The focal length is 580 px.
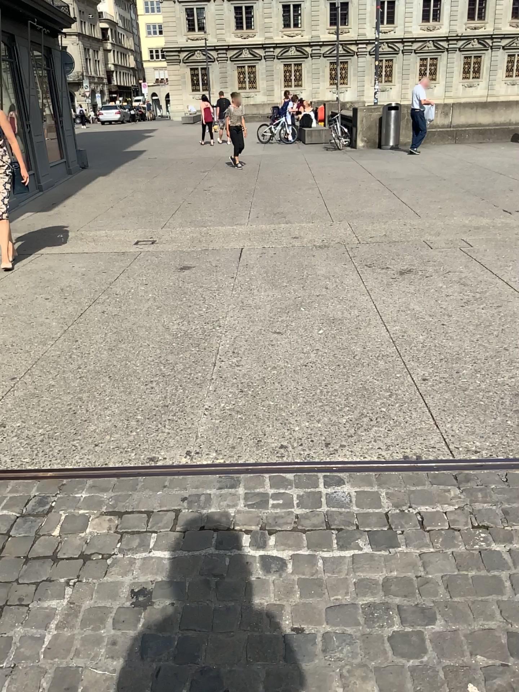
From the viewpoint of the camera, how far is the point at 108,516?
2199 mm

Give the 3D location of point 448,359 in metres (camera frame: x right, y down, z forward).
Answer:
(1.15, 0.13, 3.49)

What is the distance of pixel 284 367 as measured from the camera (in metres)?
3.47

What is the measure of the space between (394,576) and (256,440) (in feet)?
3.23

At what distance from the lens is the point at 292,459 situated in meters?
2.54

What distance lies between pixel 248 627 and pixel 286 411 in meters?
1.34

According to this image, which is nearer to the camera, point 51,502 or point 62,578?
point 62,578

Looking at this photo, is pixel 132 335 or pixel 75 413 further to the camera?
pixel 132 335

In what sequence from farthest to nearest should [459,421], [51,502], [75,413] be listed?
[75,413], [459,421], [51,502]

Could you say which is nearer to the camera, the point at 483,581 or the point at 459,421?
the point at 483,581

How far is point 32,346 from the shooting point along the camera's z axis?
397 centimetres

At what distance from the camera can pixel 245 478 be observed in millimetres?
2418

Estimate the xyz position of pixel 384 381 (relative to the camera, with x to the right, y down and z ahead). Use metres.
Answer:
(0.71, 0.24, 3.23)

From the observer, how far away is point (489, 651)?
1.62 meters

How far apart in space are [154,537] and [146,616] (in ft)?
1.12

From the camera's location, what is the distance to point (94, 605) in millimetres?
1809

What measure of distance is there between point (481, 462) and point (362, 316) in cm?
196

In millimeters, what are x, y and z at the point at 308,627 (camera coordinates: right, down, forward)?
(148, 856, 1706)

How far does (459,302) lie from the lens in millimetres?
4457

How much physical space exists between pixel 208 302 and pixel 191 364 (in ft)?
4.07

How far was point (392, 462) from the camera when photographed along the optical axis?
97.6 inches

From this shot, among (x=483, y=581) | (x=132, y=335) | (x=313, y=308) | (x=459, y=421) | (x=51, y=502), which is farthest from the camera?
(x=313, y=308)

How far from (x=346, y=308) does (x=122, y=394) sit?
6.51ft
